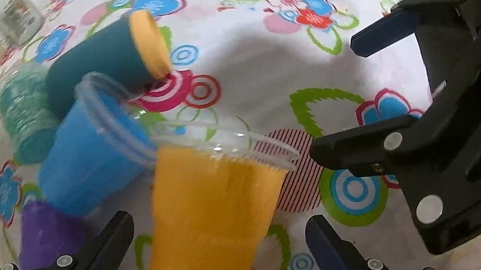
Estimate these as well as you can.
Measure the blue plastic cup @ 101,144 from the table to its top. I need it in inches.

2.8 inches.

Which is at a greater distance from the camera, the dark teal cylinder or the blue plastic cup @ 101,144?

The dark teal cylinder.

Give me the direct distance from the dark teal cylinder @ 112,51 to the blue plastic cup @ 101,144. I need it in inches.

3.3 inches.

